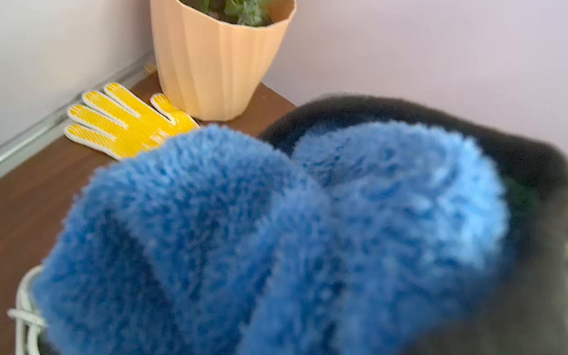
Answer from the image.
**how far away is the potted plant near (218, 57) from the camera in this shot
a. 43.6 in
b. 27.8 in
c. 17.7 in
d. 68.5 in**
c

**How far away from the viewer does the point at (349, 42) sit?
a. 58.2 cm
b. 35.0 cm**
a

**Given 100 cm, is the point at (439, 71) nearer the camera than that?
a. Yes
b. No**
a

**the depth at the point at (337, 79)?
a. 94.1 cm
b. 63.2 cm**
b

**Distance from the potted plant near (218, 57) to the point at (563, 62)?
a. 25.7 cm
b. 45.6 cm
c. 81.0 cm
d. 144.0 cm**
b

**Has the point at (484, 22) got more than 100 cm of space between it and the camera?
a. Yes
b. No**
b

